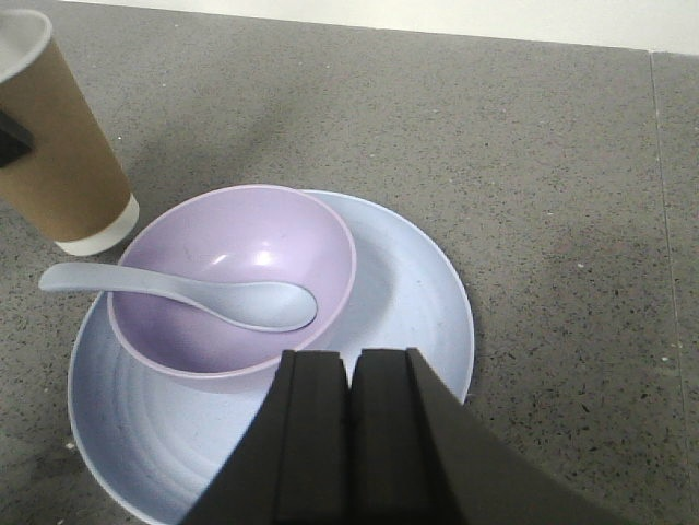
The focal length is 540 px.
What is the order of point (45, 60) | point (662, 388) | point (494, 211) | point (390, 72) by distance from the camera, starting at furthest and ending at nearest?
point (390, 72)
point (494, 211)
point (662, 388)
point (45, 60)

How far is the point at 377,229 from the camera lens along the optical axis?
360mm

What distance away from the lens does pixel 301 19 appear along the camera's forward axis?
2.046 ft

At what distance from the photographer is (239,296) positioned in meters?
0.34

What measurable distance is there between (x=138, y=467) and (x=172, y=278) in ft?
0.32

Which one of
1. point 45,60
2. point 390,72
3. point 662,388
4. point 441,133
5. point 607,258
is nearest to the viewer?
point 45,60

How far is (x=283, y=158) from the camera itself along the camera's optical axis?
1.496ft

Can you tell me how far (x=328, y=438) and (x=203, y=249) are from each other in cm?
28.4

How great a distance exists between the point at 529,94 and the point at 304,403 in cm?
46.9

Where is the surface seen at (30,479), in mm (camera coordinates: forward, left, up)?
(286, 168, -123)

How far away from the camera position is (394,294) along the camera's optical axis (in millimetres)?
342

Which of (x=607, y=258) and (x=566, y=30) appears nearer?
(x=607, y=258)

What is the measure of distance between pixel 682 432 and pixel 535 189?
191 mm

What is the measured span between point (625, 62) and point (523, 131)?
0.15 metres

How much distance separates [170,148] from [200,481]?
29.9 centimetres

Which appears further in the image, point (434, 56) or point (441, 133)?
point (434, 56)

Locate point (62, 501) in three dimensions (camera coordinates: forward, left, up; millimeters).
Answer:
(277, 146, -130)

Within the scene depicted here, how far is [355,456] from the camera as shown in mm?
83

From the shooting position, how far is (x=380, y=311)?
33.6 centimetres

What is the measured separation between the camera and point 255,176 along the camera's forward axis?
44.2cm

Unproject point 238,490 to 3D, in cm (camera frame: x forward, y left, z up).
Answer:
(7.2, 1.5, -3.2)

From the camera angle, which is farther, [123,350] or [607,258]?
[607,258]

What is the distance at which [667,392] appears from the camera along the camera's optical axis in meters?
0.30
